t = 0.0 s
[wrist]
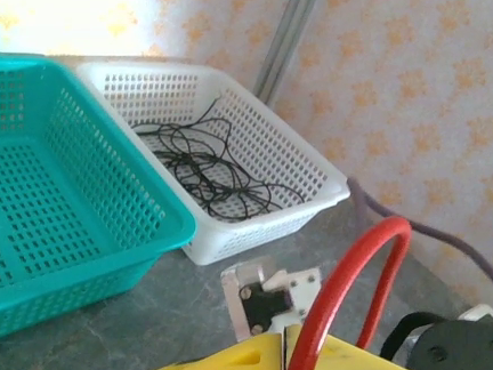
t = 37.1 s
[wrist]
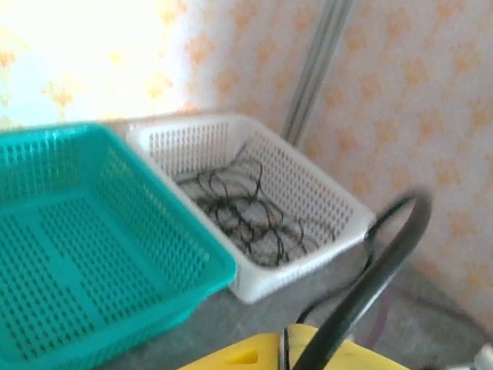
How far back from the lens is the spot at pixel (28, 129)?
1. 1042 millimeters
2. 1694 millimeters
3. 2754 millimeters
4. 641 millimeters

4

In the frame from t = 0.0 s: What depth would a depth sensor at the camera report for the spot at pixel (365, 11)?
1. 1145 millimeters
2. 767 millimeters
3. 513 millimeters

2

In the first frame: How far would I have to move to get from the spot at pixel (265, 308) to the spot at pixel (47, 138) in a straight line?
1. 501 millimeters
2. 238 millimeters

1

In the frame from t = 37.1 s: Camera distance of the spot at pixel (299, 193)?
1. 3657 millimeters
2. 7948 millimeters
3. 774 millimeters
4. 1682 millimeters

3

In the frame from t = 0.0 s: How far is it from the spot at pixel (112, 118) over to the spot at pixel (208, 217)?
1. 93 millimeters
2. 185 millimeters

2

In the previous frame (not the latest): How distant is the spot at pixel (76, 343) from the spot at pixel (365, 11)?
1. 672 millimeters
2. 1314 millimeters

1

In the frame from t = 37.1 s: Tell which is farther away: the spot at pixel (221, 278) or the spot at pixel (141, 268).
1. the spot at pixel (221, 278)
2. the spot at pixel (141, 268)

2

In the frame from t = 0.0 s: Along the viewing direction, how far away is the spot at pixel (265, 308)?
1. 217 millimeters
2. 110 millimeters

1

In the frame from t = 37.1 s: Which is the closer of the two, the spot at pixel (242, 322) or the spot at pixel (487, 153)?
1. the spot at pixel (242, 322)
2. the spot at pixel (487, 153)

1

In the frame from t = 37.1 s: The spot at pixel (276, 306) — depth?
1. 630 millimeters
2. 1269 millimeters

1

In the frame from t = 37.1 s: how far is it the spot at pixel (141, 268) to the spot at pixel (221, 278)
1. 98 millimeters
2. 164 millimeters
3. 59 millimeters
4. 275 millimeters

2

